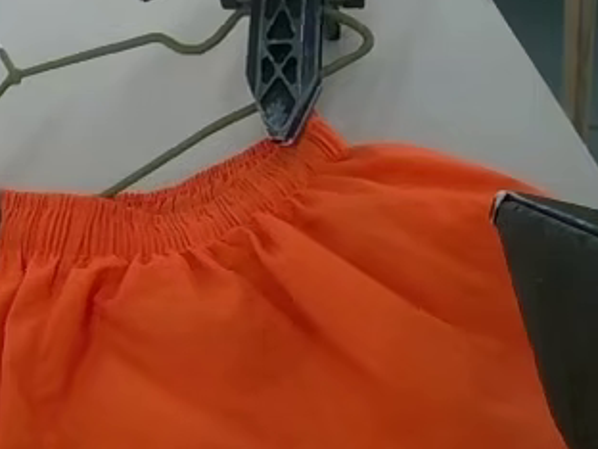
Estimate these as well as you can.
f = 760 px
Camera distance of the spot at pixel (8,275)?
Answer: Roughly 31.1 cm.
From the spot at pixel (493,181), how far is the spot at pixel (142,47)?
Answer: Close to 21.6 cm.
checking depth order, the spot at pixel (202,154) or the spot at pixel (213,350) nearer the camera?
Answer: The spot at pixel (213,350) sits closer.
Tell me the distance from the camera to the spot at pixel (142,47).
Answer: 41.3 cm or so.
